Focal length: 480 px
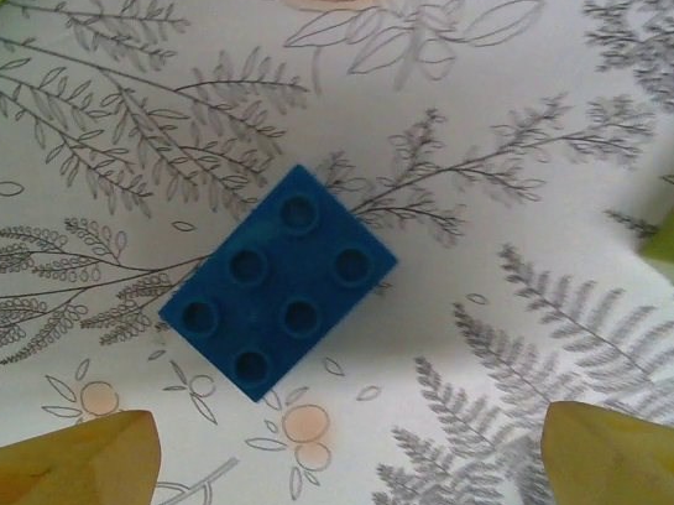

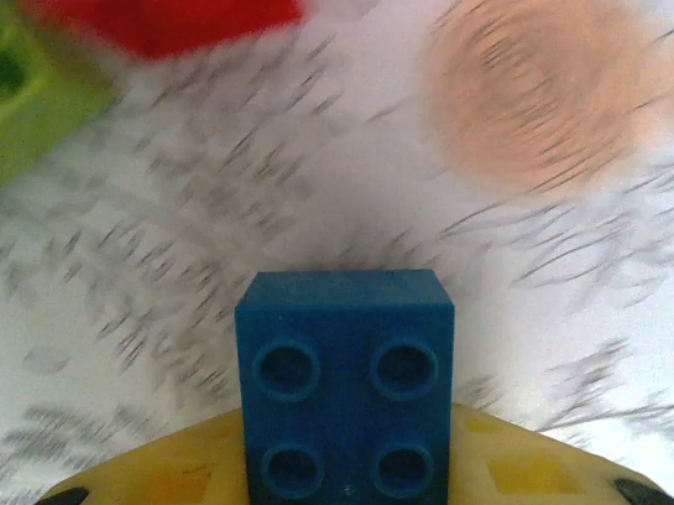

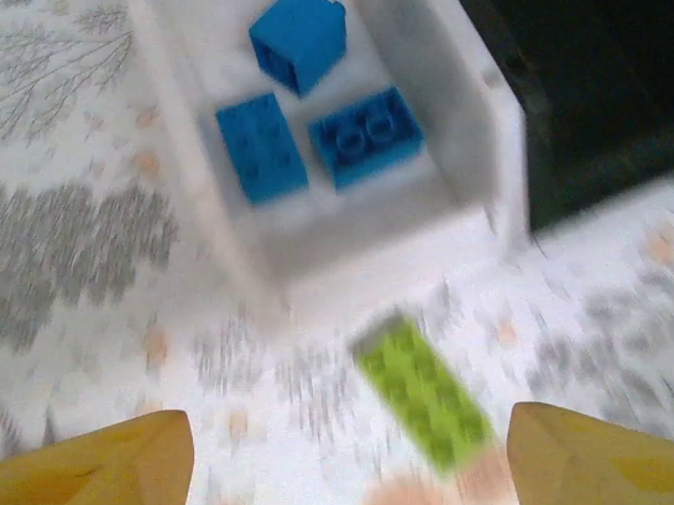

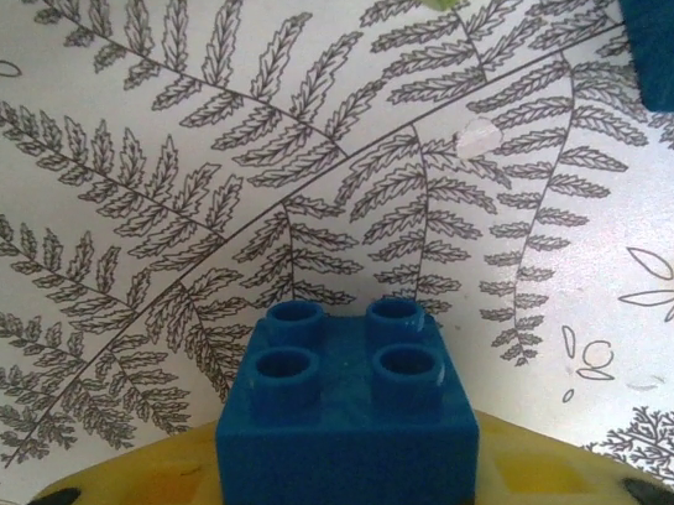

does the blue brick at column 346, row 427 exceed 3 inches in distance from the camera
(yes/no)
no
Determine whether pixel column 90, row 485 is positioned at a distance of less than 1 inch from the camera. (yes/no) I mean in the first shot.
no
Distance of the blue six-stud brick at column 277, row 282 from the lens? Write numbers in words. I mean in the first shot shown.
four inches
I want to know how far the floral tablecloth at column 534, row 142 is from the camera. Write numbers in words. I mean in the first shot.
five inches
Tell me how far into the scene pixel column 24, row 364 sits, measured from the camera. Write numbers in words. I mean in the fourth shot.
four inches
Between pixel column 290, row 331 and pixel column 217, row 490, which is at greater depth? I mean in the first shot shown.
pixel column 217, row 490
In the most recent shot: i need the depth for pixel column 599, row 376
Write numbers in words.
four inches
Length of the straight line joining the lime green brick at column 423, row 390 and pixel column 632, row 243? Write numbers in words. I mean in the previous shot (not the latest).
five inches
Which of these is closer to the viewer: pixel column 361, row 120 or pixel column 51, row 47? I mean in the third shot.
pixel column 361, row 120
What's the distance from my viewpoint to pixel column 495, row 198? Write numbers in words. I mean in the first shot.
five inches
